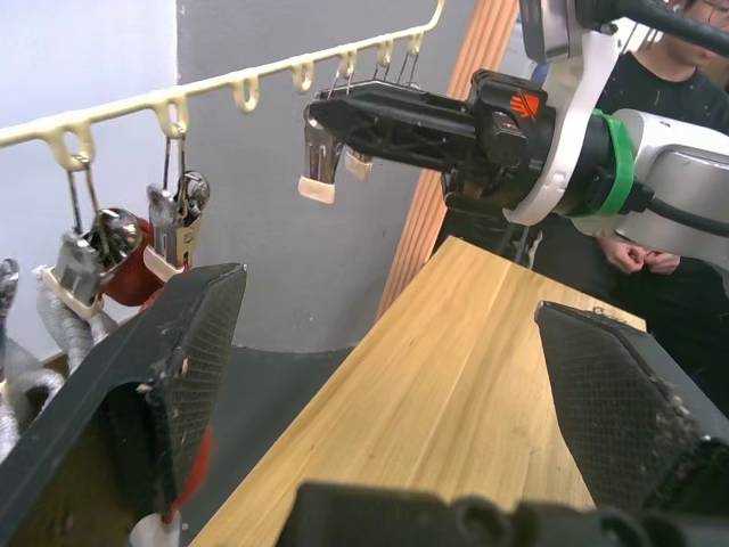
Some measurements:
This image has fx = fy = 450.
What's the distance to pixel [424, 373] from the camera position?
Pixel [424, 373] appears at a camera distance of 442 millimetres.
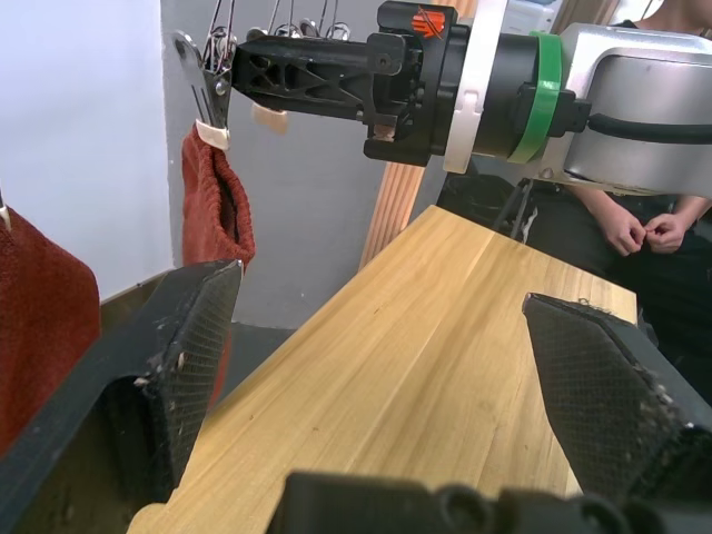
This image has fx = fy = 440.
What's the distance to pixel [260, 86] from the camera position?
Pixel [260, 86] appears at a camera distance of 184 millimetres.
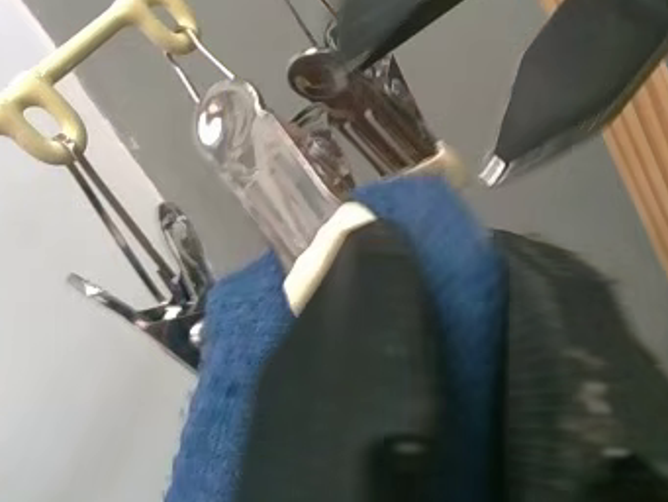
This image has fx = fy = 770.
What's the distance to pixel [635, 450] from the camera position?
Pixel [635, 450] appears at a camera distance of 63 millimetres.
